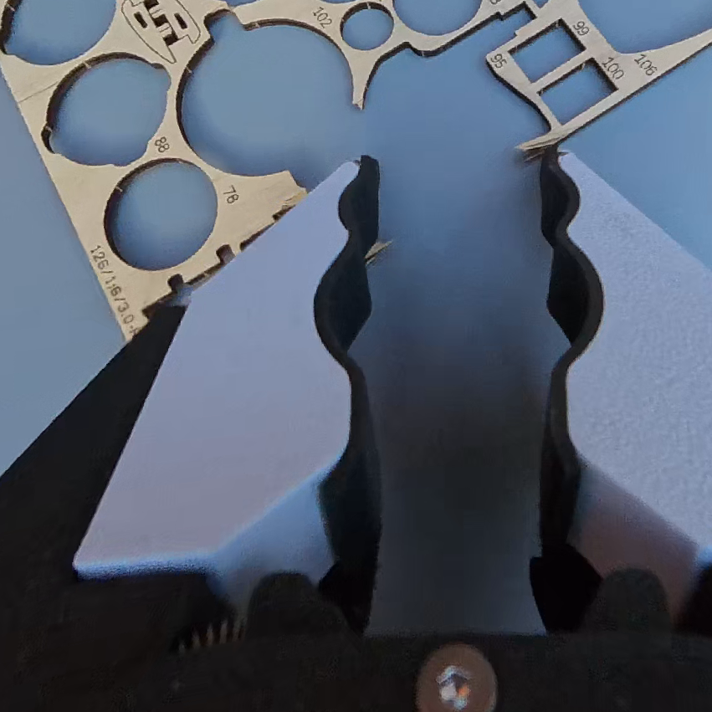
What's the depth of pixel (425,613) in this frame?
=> I'd say 14.7 centimeters.
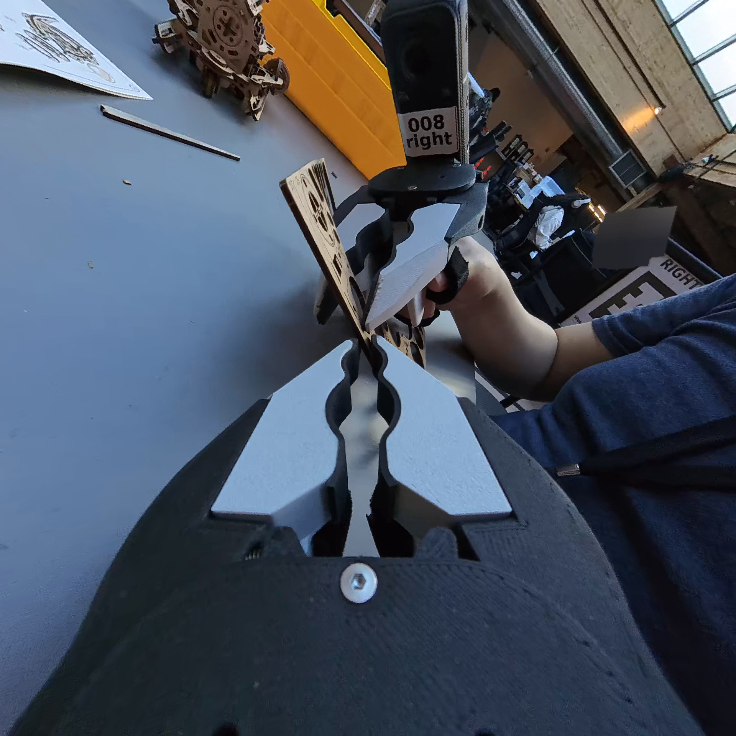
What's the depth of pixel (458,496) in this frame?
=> I'd say 6.7 centimeters.
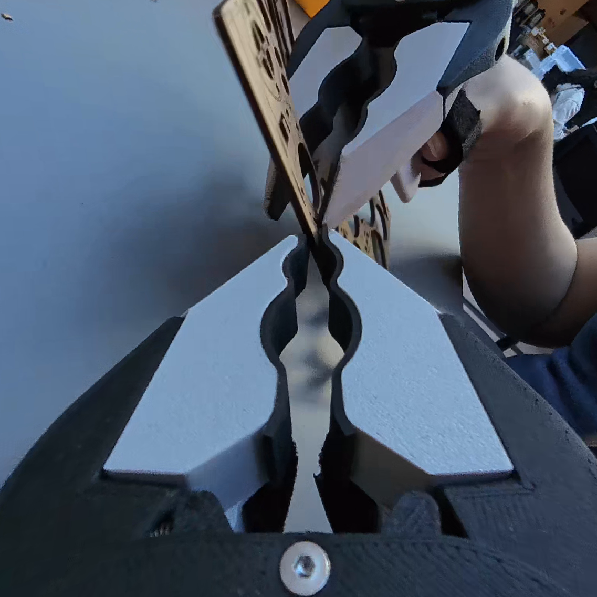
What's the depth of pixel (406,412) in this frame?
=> I'd say 7.4 centimeters.
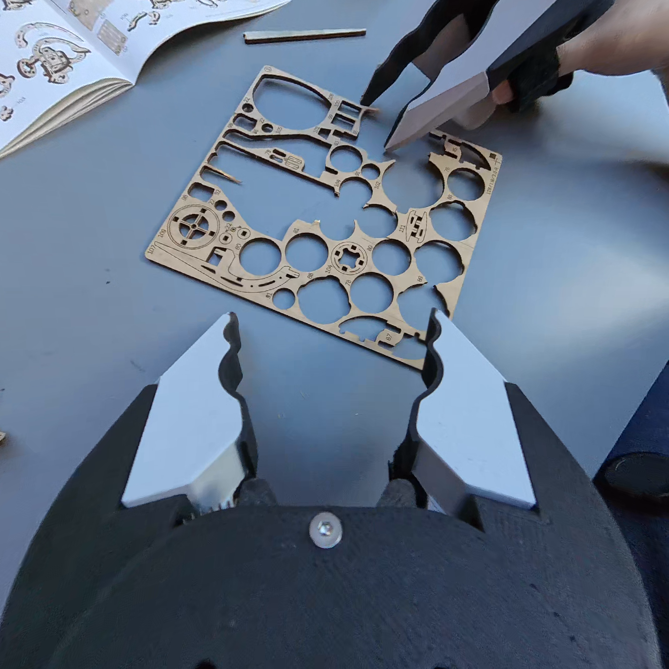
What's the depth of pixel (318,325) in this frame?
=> I'd say 16.1 centimeters.
